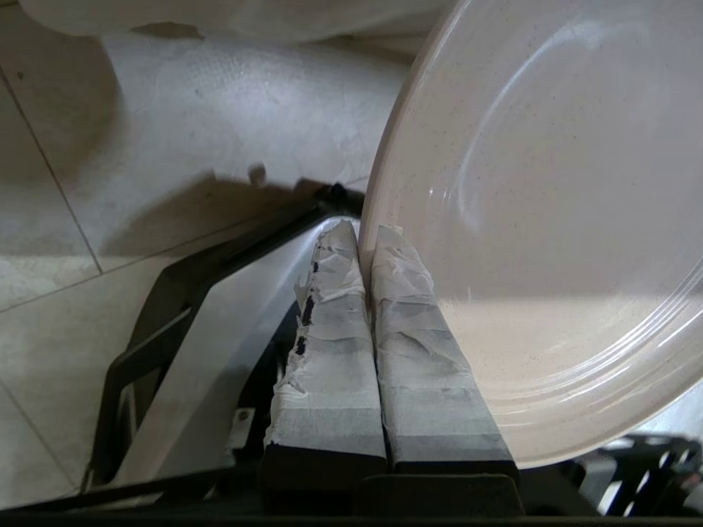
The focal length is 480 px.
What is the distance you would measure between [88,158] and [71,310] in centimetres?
22.1

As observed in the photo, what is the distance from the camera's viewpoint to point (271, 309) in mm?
499

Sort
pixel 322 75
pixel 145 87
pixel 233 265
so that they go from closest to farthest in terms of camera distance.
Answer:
1. pixel 233 265
2. pixel 145 87
3. pixel 322 75

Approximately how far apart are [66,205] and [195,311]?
27.5cm

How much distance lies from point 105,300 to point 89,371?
0.399 feet

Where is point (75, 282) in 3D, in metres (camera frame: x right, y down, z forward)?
(-0.388, 0.027, 0.641)

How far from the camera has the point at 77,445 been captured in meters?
0.73

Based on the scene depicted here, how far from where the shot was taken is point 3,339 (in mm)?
618

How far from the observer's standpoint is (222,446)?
522 mm

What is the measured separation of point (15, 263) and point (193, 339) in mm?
309

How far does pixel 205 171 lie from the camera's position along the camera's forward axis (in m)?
0.68

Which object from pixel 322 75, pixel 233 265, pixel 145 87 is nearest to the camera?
pixel 233 265

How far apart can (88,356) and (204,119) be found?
0.39 metres

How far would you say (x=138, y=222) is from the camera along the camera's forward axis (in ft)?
2.15

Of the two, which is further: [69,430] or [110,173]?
[69,430]

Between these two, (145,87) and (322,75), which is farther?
(322,75)

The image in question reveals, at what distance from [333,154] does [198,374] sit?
418 millimetres

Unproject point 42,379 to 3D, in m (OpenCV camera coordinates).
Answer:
(-0.456, 0.171, 0.665)

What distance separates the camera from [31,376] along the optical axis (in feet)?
2.15

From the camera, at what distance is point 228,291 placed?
0.48 metres

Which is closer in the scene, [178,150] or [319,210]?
[319,210]

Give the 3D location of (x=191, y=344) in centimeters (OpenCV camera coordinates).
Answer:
(-16.8, 8.5, 48.5)

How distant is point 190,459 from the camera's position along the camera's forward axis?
51.1cm
